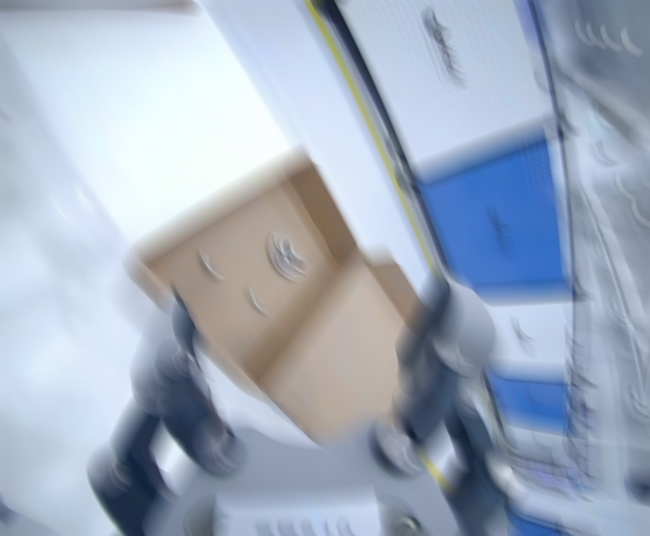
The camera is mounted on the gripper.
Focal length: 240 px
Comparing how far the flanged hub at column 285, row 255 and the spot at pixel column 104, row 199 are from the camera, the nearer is the spot at pixel column 104, row 199.
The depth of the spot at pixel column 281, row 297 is 40.3 centimeters.
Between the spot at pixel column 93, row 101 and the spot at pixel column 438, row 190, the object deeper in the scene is the spot at pixel column 438, row 190.
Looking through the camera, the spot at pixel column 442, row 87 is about 143.6 centimeters away.
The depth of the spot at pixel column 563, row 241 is 170.7 centimeters.
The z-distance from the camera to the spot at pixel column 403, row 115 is 164.1 centimeters.
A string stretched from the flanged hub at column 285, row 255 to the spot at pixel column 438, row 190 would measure 188.0 centimeters.
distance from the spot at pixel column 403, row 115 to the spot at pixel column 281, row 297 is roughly 177.1 centimeters
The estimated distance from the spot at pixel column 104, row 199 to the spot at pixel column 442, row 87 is 185.8 centimeters.
